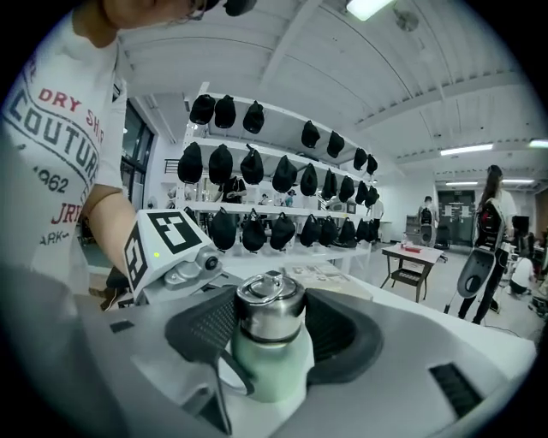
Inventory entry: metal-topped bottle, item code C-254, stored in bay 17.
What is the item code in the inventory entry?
The item code is C-254.
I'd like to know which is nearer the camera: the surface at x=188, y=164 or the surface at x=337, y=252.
The surface at x=188, y=164.
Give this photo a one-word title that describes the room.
Workshop
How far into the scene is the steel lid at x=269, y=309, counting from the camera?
85mm.
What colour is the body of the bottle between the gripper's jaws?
The body of the bottle is pale green.
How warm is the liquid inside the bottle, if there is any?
Can't tell from the photo.
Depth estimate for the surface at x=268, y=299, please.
89mm.
